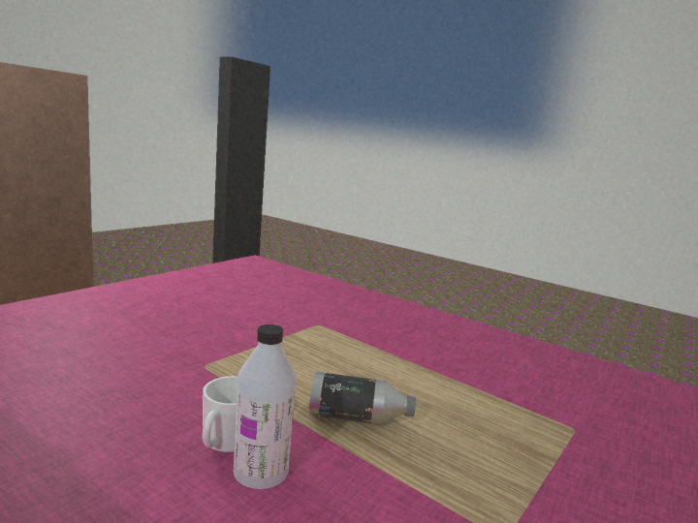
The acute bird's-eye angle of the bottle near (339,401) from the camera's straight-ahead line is 87°.
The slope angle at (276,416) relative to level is 90°.
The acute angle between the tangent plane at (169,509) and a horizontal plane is 0°.
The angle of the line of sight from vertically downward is 76°.
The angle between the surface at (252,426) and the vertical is 0°.
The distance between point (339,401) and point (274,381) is 0.189 m.
